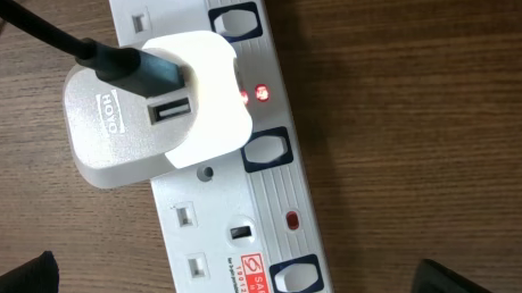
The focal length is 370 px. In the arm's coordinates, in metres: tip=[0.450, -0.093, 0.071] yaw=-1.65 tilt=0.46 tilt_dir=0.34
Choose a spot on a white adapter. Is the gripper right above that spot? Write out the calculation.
White adapter: pixel (139, 136)
Going straight down, the gripper lands at: (263, 226)
Error right in the image ≈ -0.038 m
Error up in the image ≈ 0.036 m
Image right, in the arm's axes = (cos(yaw), sin(yaw)) = (cos(-1.65), sin(-1.65)) = (-0.079, -0.997)
Image up, in the arm's axes = (-sin(yaw), cos(yaw)) = (0.997, -0.079)
Move = error right * image right + error up * image up = -0.038 * (-0.079, -0.997) + 0.036 * (0.997, -0.079) = (0.039, 0.035) m
New position = tip + move = (0.450, -0.093) + (0.039, 0.035) = (0.489, -0.058) m
Length of the move = sqrt(0.039^2 + 0.035^2) = 0.052 m
Lined up (within 0.02 m)? 0.052 >= 0.02, so no
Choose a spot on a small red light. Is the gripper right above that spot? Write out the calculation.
Small red light: pixel (263, 91)
Going straight down, the gripper lands at: (263, 226)
Error right in the image ≈ 0.000 m
Error up in the image ≈ 0.055 m
Image right, in the arm's axes = (cos(yaw), sin(yaw)) = (cos(-1.65), sin(-1.65)) = (-0.079, -0.997)
Image up, in the arm's axes = (-sin(yaw), cos(yaw)) = (0.997, -0.079)
Move = error right * image right + error up * image up = 0.000 * (-0.079, -0.997) + 0.055 * (0.997, -0.079) = (0.055, -0.004) m
New position = tip + move = (0.450, -0.093) + (0.055, -0.004) = (0.505, -0.097) m
Length of the move = sqrt(0.055^2 + (-0.004)^2) = 0.055 m
Lined up (within 0.02 m)? 0.055 >= 0.02, so no
